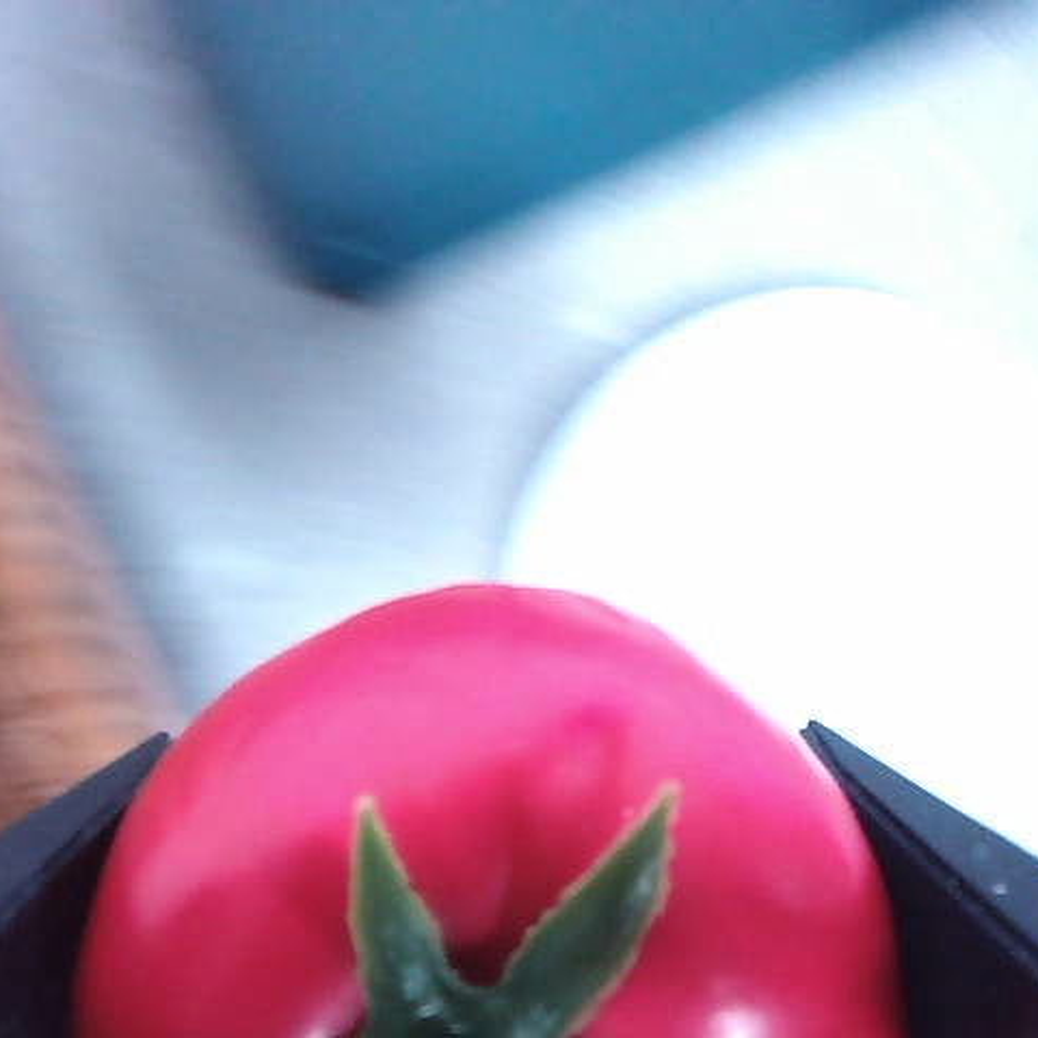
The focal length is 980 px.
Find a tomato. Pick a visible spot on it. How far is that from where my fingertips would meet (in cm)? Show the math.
Where the fingertips would meet: at (502, 756), depth: about 12.3 cm
Tomato: at (509, 723), depth: about 8.1 cm
Ahead = object depth - fingertip depth = 8.1 - 12.3 = -4.2 cm
Right of the fingertips: about 0.0 cm
Down from the fingertips: about -1.3 cm
Straight-line distance = sqrt(ahead^2 + right^2 + down^2) = sqrt((-4.2)^2 + 0.0^2 + (-1.3)^2) = 4.4 cm
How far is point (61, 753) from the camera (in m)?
0.230
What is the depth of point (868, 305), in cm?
29.3
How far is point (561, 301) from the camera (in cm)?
28.7
